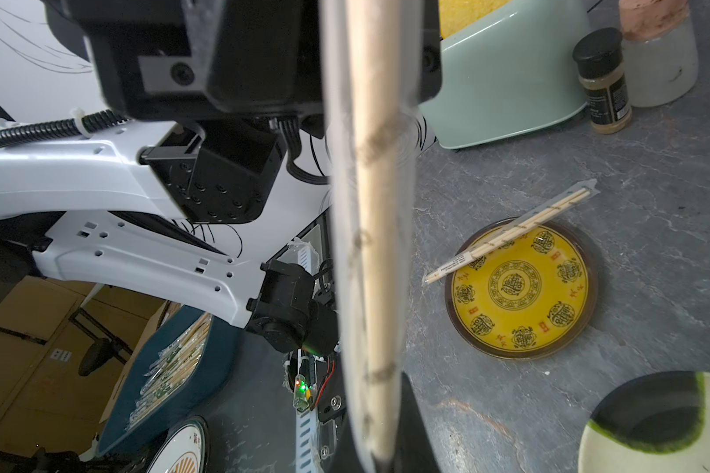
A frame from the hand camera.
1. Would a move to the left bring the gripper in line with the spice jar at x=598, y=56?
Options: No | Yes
No
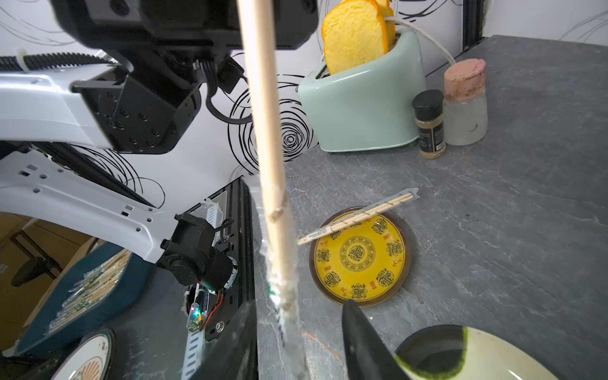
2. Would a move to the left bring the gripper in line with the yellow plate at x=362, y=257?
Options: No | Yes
No
